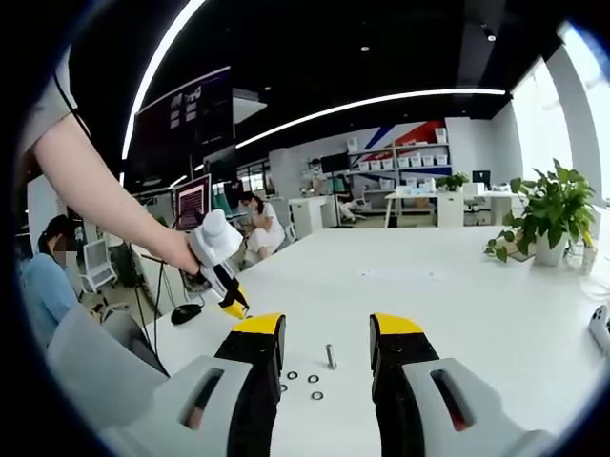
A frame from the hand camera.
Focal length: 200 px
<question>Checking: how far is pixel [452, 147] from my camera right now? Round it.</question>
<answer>The distance between the lens and pixel [452, 147] is 4.4 meters.</answer>
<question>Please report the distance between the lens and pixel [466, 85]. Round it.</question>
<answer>The distance from the camera to pixel [466, 85] is 2.6 meters.</answer>
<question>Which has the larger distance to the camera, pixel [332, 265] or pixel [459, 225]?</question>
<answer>From the camera's viewpoint, the farther of pixel [332, 265] and pixel [459, 225] is pixel [459, 225].</answer>
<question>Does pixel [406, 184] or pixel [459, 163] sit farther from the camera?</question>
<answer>In this photo, of pixel [406, 184] and pixel [459, 163], the more distant one is pixel [406, 184].</answer>
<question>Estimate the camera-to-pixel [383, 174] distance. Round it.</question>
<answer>Measured from the camera, pixel [383, 174] is 5.8 meters away.</answer>
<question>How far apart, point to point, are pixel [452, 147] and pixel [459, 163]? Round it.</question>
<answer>Pixel [452, 147] and pixel [459, 163] are 0.5 meters apart.</answer>
